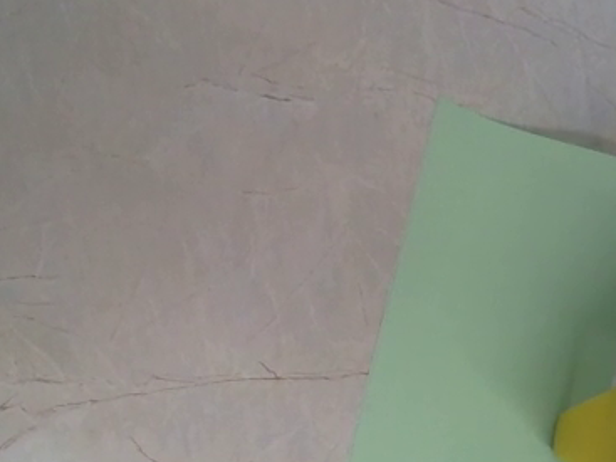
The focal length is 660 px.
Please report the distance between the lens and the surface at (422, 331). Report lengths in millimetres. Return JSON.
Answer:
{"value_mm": 218}
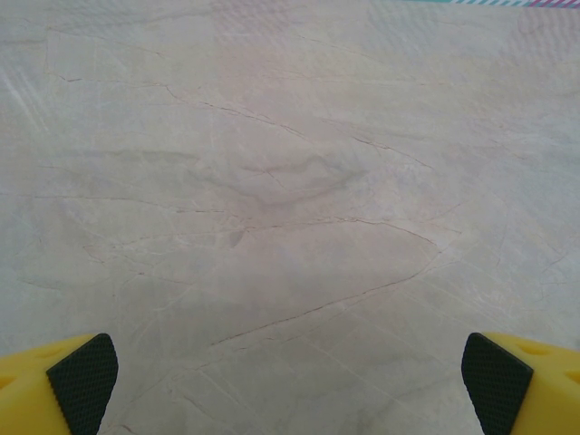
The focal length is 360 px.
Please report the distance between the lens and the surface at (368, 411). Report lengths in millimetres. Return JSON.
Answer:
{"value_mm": 134}
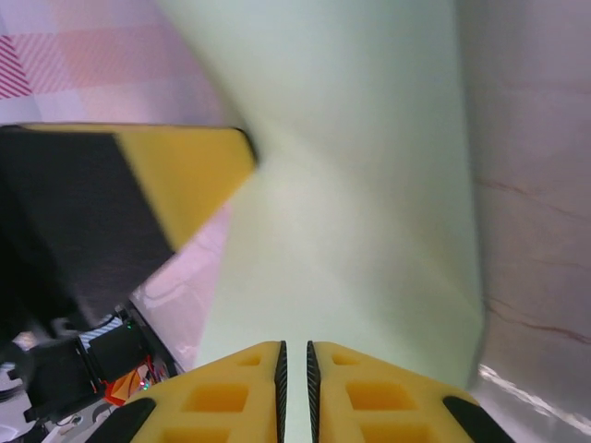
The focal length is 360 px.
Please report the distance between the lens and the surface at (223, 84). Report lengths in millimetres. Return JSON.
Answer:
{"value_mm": 122}
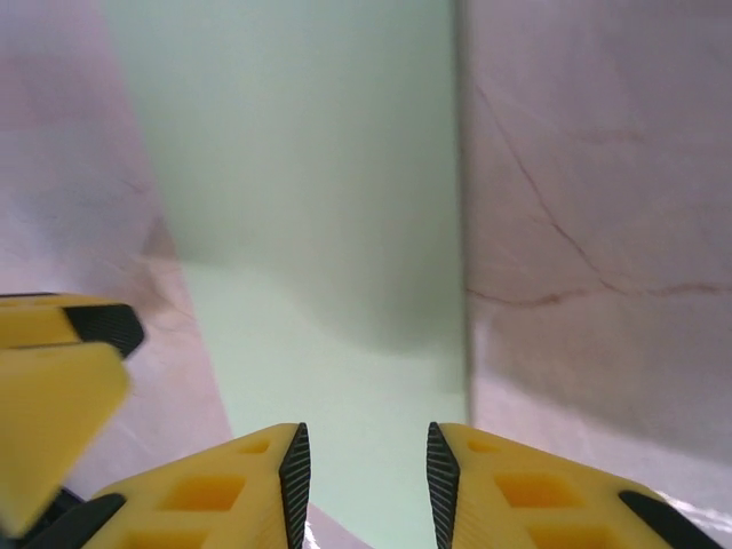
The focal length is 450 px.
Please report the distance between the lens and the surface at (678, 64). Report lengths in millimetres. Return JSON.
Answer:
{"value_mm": 63}
